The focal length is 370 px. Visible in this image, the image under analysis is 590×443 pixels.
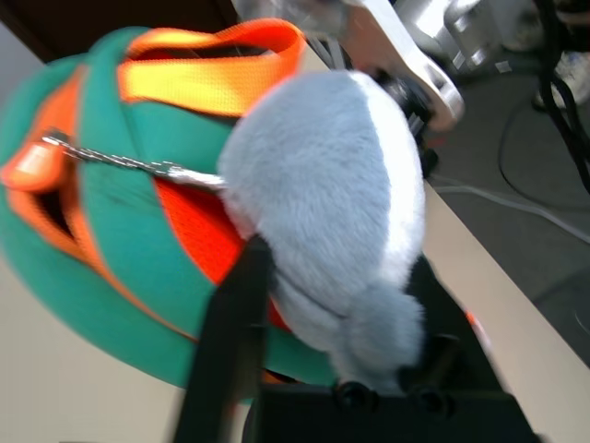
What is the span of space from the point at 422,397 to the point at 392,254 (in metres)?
0.037

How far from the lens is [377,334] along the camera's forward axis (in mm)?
88

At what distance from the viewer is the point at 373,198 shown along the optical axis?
0.095 m

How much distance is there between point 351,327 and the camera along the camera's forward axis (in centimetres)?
9.4

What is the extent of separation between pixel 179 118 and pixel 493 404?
0.407 feet

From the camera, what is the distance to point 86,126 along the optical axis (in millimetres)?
123

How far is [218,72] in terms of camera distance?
0.441 ft

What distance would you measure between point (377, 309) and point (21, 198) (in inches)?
4.63

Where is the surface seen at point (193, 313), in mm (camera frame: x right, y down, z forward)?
(-36, 32, 129)

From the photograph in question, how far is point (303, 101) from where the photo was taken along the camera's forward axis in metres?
0.117

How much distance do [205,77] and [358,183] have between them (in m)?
0.076

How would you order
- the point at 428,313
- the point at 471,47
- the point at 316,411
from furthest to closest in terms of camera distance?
the point at 471,47 → the point at 428,313 → the point at 316,411

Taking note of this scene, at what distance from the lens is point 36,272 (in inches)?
5.09

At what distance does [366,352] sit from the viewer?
90 mm

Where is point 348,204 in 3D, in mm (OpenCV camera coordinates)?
(14, -5, 96)

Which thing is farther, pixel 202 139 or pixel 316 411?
pixel 202 139

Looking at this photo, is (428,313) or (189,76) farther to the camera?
(189,76)

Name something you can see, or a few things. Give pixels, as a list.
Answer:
- chain (120,162)
